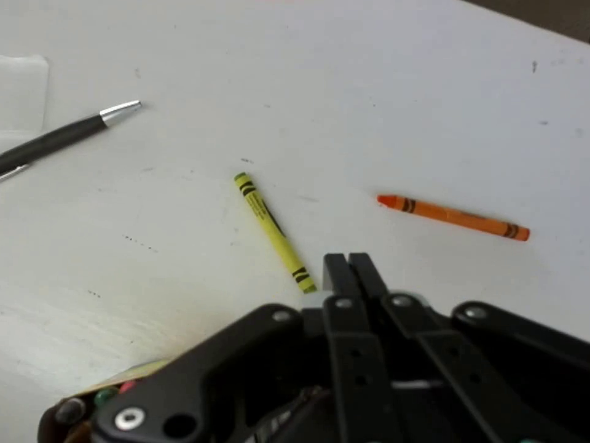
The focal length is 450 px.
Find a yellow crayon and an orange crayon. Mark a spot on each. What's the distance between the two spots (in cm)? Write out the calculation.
Yellow crayon: at (296, 268), depth ≈ 26.1 cm
Orange crayon: at (501, 228), depth ≈ 26.5 cm
Difference in the image plane ≈ 12.2 cm
Depth difference = 26.5 − 26.1 = 0.4 cm
Distance = √(difference in the image plane² + depth difference²) = √(12.2² + 0.4²) = 12.2 cm
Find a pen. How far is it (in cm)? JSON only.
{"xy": [3, 165], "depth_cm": 27.2}
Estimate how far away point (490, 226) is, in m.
0.265
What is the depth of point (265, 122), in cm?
28.2
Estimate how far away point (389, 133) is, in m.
0.279
